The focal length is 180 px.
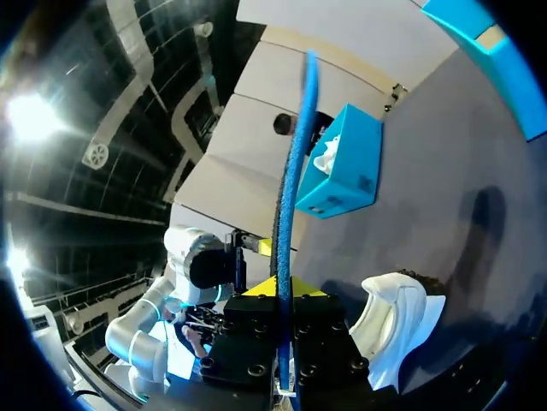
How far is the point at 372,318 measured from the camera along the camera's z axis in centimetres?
20.1

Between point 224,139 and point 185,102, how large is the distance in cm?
352.1

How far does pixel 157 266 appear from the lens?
200.81 inches

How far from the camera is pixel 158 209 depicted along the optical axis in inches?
182.95

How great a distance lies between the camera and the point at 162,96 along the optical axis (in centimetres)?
293.9

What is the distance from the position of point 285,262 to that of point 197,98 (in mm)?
5735

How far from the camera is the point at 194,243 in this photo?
332 millimetres

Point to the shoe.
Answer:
[397, 334]

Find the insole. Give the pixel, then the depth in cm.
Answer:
[291, 188], 8.7 cm

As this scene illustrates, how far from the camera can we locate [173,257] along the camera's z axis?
0.377m

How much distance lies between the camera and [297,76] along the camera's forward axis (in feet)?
5.487

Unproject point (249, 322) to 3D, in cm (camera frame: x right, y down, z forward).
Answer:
(-1.5, 4.9, 6.7)

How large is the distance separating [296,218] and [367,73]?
202.4cm

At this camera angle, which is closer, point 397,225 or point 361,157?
point 397,225

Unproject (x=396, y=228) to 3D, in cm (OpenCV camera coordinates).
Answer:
(22.7, 3.6, 31.8)

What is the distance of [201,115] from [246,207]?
4.665m

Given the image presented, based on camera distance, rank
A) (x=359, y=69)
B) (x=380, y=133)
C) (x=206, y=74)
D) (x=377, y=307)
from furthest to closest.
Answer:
1. (x=206, y=74)
2. (x=359, y=69)
3. (x=380, y=133)
4. (x=377, y=307)

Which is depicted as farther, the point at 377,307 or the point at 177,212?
the point at 177,212

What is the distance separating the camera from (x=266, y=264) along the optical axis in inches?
67.36
